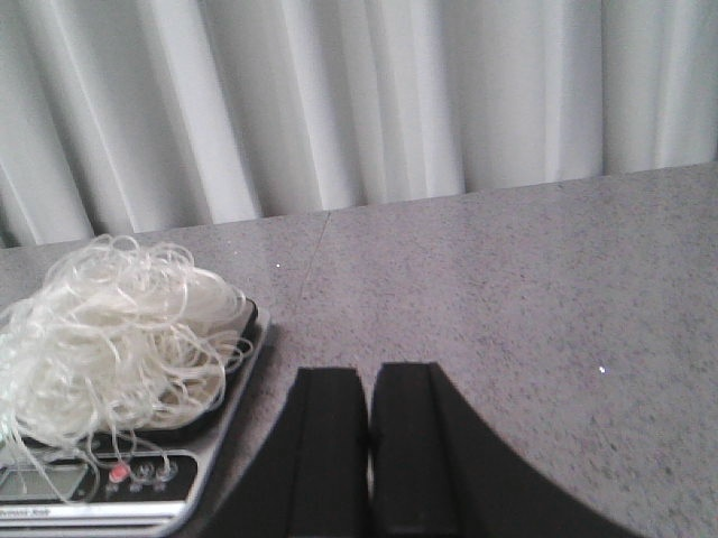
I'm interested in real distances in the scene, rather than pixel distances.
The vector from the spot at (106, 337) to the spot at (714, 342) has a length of 0.392 meters.
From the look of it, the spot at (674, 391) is 0.343 meters from the camera.
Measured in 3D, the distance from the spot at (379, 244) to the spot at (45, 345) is 0.347 meters.
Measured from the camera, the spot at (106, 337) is 0.325 meters away.
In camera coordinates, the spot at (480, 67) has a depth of 0.637 meters.
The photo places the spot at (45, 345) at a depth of 0.324 meters.
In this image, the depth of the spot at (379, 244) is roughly 0.595 meters.
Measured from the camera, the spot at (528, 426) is 0.337 meters away.
